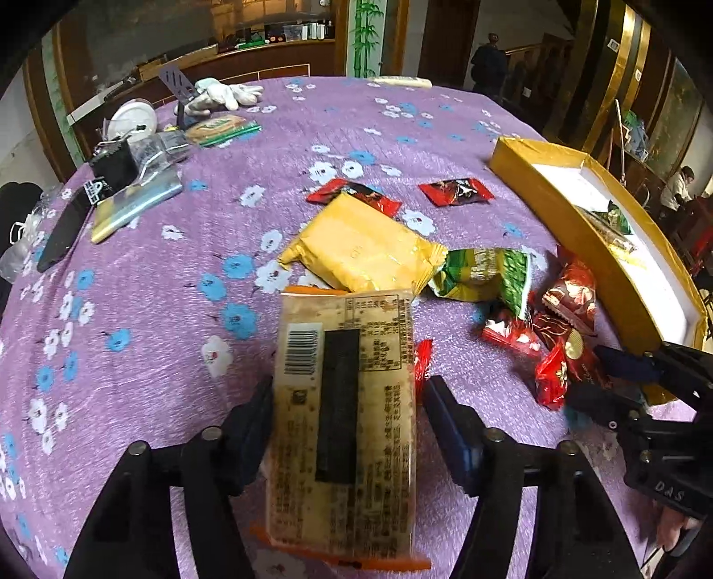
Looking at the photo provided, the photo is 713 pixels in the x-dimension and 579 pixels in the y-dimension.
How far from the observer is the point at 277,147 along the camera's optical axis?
0.25 m

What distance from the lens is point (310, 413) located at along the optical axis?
96 mm

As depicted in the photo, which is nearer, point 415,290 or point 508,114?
point 415,290

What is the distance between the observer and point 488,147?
29.4cm

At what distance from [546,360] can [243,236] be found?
20.5 centimetres

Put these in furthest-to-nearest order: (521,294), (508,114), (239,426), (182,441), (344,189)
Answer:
(508,114)
(344,189)
(521,294)
(182,441)
(239,426)

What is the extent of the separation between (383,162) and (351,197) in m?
0.11

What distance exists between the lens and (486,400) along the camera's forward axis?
0.12 m

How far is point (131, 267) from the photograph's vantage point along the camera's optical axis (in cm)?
15.8

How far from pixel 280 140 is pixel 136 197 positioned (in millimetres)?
169

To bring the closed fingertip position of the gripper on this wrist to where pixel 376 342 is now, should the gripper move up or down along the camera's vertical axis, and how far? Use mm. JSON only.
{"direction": "up", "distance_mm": 21}

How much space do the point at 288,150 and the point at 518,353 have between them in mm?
268

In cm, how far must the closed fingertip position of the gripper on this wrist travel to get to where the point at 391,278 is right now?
5.5

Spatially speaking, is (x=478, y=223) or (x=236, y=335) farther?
(x=478, y=223)

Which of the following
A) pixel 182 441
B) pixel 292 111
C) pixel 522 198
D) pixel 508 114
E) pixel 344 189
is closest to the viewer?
pixel 182 441

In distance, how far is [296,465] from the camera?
0.09 metres

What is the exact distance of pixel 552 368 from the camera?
0.392 feet

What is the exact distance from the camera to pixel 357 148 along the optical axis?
0.25m

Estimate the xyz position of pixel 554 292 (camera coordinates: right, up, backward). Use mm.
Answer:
(132, 10, -143)

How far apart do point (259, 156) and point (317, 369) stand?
0.23m

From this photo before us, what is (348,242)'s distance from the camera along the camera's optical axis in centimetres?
14.0

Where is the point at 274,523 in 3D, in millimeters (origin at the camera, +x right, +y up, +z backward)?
(-30, -83, -78)

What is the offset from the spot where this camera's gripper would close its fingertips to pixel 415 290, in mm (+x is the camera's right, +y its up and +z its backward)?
(33, 44, -11)

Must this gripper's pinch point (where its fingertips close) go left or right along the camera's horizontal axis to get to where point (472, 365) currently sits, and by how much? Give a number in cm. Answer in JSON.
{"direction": "right", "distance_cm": 6.5}

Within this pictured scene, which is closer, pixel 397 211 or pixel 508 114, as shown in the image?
pixel 397 211

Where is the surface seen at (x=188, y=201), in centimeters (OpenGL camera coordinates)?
(-14.2, 9.3, -19.4)

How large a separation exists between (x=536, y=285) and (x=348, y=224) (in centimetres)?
14.3
